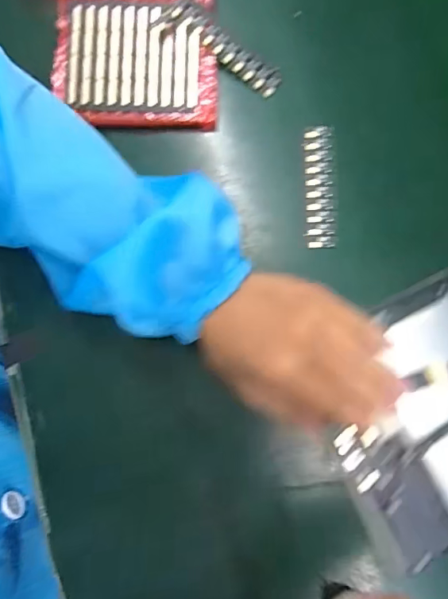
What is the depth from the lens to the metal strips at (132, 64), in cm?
34.0
